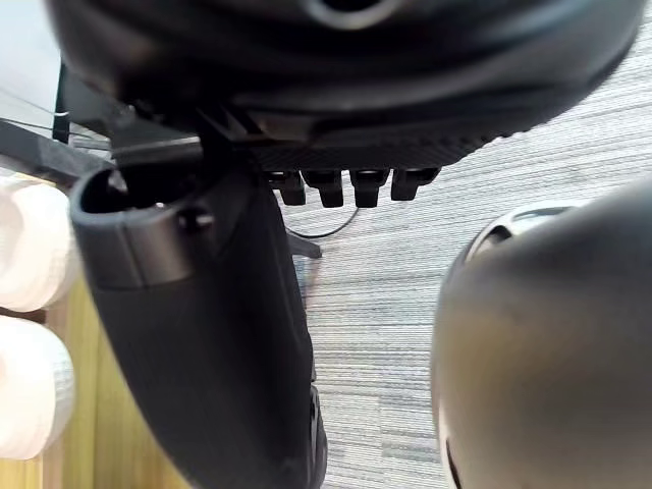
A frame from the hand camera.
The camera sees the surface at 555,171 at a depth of 50.9 centimeters.
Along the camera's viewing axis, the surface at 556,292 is 6.7 centimeters out.
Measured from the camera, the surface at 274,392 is 6.1 centimeters away.
